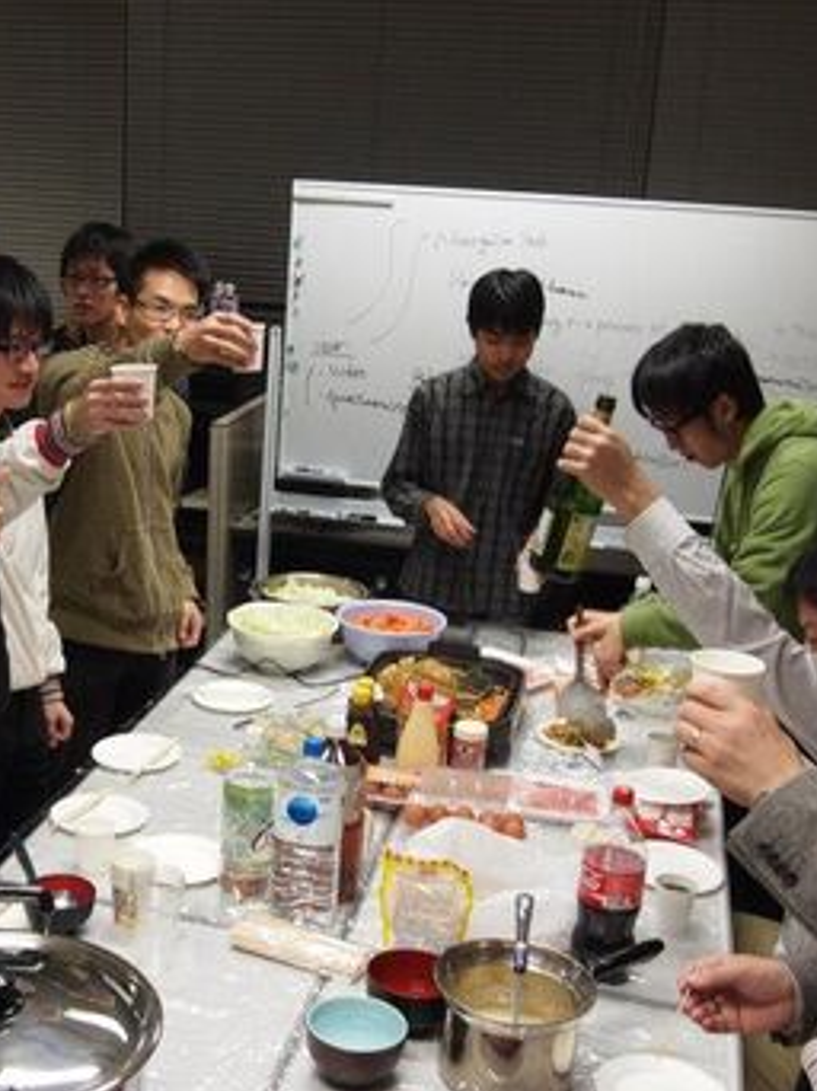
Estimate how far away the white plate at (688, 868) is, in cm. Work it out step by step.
Edges: (645, 859), (725, 879)
Real size ≈ 12.2 cm
Size in the image = √((725 − 645)² + (879 − 859)²) = 82 px
Focal length ≈ 1370 px
Depth = focal length × real size ÷ size in the image = 1370 × 12.2 ÷ 82 = 203.8 cm
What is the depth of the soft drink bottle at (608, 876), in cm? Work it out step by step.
Edges: (616, 784), (598, 965)
Real size ≈ 23.5 cm
Size in the image = √((616 − 598)² + (965 − 784)²) = 182 px
Depth = focal length × real size ÷ size in the image = 1370 × 23.5 ÷ 182 = 176.9 cm
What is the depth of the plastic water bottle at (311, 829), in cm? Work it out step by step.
Edges: (308, 753), (301, 924)
Real size ≈ 23.1 cm
Size in the image = √((308 − 301)² + (924 − 753)²) = 171 px
Depth = focal length × real size ÷ size in the image = 1370 × 23.1 ÷ 171 = 185.1 cm
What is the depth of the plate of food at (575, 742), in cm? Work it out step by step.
Edges: (538, 726), (613, 752)
Real size ≈ 14.3 cm
Size in the image = √((613 − 538)² + (752 − 726)²) = 79 px
Depth = focal length × real size ÷ size in the image = 1370 × 14.3 ÷ 79 = 248.0 cm
